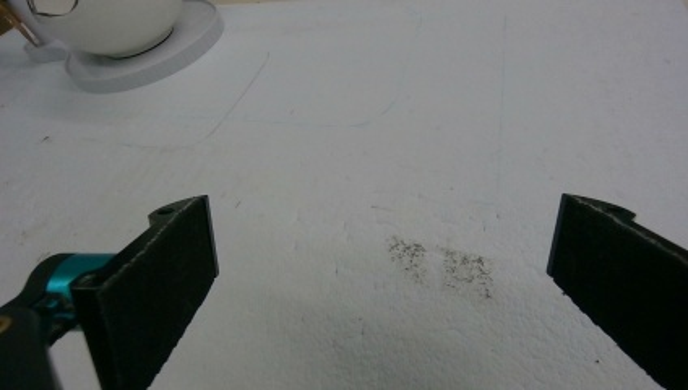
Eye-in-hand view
Input: Which is further off, the spot at pixel (544, 65) or the spot at pixel (683, 168)?
Output: The spot at pixel (544, 65)
Input: How far into the scene is the spot at pixel (362, 151), counting from the camera? Round it.
Output: 23 cm
Input: Tell me the distance from the camera to the spot at pixel (20, 281). Round it.
Output: 21 cm
Input: distance from camera to the spot at pixel (687, 177)? Round it.
Output: 18 cm
Input: Range to the spot at pixel (385, 117)? Round it.
Output: 24 cm
Input: the depth at the spot at pixel (211, 267)? Round it.
Output: 9 cm
